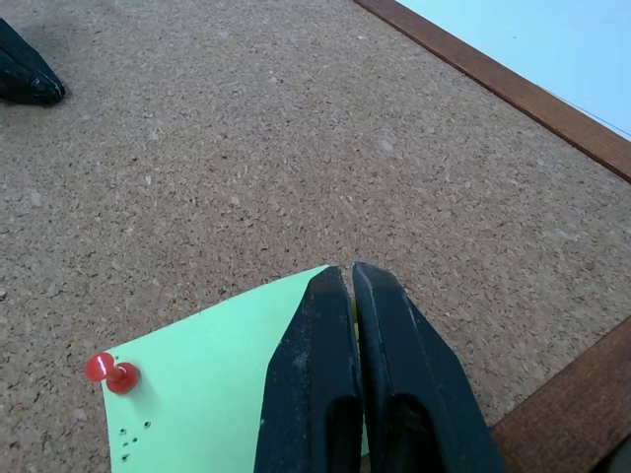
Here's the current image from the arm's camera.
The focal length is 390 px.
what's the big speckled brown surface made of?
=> It looks like cork.
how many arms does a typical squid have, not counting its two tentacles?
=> Eight
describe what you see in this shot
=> Dark gripper fingers are over a pale green piece of paper held by a red pushpin on a brown speckled board with wooden edging, with a pale surface beyond it.
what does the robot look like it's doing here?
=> It seems to be gripping or reaching for the edge of the pinned green paper, perhaps to place it or take it down.
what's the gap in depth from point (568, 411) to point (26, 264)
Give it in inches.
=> ~1.2 in.
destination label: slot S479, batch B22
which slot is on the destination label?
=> Slot S479
